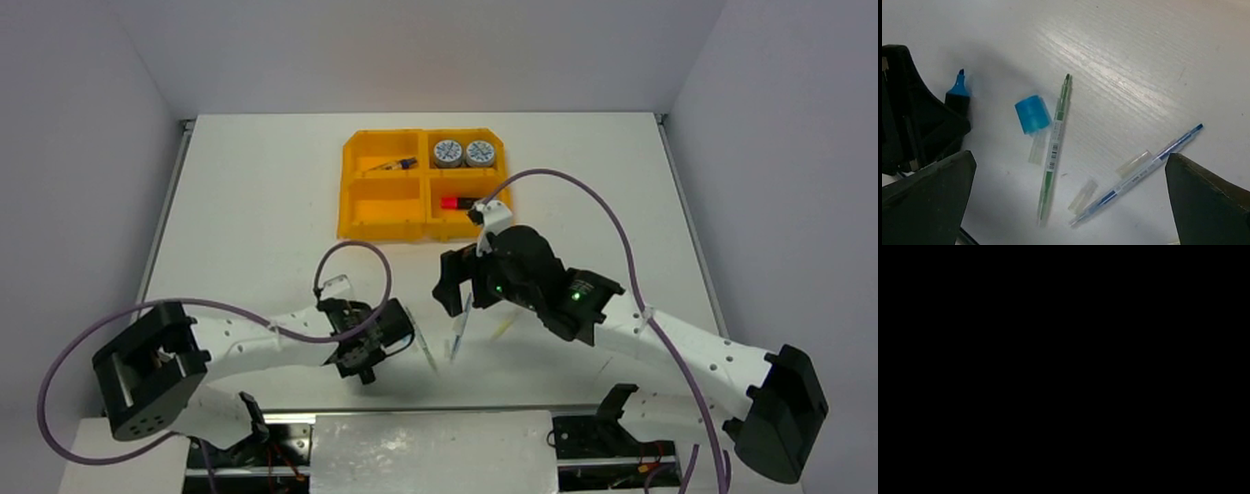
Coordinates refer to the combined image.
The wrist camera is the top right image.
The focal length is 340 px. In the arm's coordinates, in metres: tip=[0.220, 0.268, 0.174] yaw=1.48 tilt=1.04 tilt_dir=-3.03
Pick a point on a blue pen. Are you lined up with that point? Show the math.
Blue pen: pixel (1143, 171)
Spot straight below the gripper: (1133, 161)
Gap right in the image ≈ 0.009 m
Gap up in the image ≈ -0.008 m
Image right, in the arm's axes = (cos(yaw), sin(yaw)) = (cos(1.48), sin(1.48)) = (0.091, 0.996)
Image up, in the arm's axes = (-sin(yaw), cos(yaw)) = (-0.996, 0.091)
Move = gap right × image right + gap up × image up = 0.009 × (0.091, 0.996) + (-0.008) × (-0.996, 0.091) = (0.009, 0.008) m
New position = tip + move = (0.220, 0.268) + (0.009, 0.008) = (0.229, 0.276) m
Length of the move = √(0.009² + 0.008²) = 0.012 m
Lined up (within 0.02 m)? 0.012 < 0.02, so yes
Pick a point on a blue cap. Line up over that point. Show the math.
Blue cap: pixel (1032, 114)
Spot straight below the gripper: (1133, 161)
Gap right in the image ≈ -0.092 m
Gap up in the image ≈ 0.044 m
Image right, in the arm's axes = (cos(yaw), sin(yaw)) = (cos(1.48), sin(1.48)) = (0.091, 0.996)
Image up, in the arm's axes = (-sin(yaw), cos(yaw)) = (-0.996, 0.091)
Move = gap right × image right + gap up × image up = -0.092 × (0.091, 0.996) + 0.044 × (-0.996, 0.091) = (-0.052, -0.088) m
New position = tip + move = (0.220, 0.268) + (-0.052, -0.088) = (0.168, 0.180) m
Length of the move = √((-0.052)² + (-0.088)²) = 0.102 m
Lined up before the move (within 0.02 m)? 0.102 ≥ 0.02, so no
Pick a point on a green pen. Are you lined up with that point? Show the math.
Green pen: pixel (1054, 145)
Spot straight below the gripper: (1133, 161)
Gap right in the image ≈ -0.072 m
Gap up in the image ≈ 0.015 m
Image right, in the arm's axes = (cos(yaw), sin(yaw)) = (cos(1.48), sin(1.48)) = (0.091, 0.996)
Image up, in the arm's axes = (-sin(yaw), cos(yaw)) = (-0.996, 0.091)
Move = gap right × image right + gap up × image up = -0.072 × (0.091, 0.996) + 0.015 × (-0.996, 0.091) = (-0.021, -0.070) m
New position = tip + move = (0.220, 0.268) + (-0.021, -0.070) = (0.199, 0.198) m
Length of the move = √((-0.021)² + (-0.070)²) = 0.073 m
Lined up (within 0.02 m)? 0.073 ≥ 0.02, so no
